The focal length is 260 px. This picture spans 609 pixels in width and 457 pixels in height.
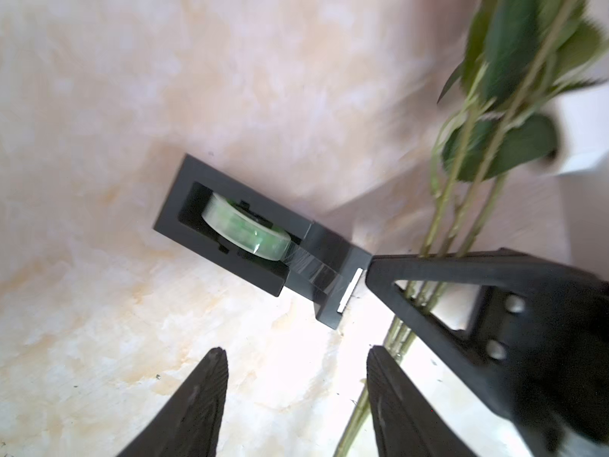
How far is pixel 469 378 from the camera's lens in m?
0.124

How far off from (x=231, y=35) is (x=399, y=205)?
0.555ft

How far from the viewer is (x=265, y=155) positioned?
187 mm

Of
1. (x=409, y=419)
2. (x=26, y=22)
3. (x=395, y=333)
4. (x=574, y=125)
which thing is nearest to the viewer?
(x=409, y=419)

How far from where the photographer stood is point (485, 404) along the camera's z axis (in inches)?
4.79

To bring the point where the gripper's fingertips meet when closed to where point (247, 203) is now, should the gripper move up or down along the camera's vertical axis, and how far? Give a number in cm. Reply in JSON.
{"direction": "up", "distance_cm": 6.0}

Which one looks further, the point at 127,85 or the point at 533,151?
the point at 127,85

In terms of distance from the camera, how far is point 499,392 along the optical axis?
11.8cm

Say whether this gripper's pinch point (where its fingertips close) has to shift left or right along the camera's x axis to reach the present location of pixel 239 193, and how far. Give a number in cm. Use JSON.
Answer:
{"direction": "left", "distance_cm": 3.0}

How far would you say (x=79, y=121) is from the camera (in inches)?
7.18

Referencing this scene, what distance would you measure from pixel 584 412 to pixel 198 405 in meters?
0.133

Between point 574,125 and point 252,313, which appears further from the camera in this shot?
point 252,313

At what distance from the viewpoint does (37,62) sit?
0.178 meters

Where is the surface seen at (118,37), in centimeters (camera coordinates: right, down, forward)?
(-13.8, -13.3, 17.8)

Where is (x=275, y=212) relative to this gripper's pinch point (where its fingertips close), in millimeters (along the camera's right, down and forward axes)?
(-11, -56, 37)

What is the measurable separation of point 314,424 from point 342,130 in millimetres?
210

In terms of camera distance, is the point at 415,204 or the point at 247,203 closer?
the point at 247,203

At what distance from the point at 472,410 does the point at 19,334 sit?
0.355 metres

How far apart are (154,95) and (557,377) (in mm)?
270

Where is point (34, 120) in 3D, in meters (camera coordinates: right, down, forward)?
(-0.206, -0.077, 0.181)

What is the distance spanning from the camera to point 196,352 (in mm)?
197

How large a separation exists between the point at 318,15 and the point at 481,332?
21.2 centimetres

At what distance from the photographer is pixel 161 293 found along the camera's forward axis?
193 mm

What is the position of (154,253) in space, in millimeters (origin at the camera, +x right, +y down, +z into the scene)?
(-115, 17, 191)

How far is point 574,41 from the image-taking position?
0.115 meters

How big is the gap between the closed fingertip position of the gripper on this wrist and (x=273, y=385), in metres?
0.124

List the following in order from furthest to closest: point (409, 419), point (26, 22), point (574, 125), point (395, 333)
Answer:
point (26, 22), point (395, 333), point (574, 125), point (409, 419)
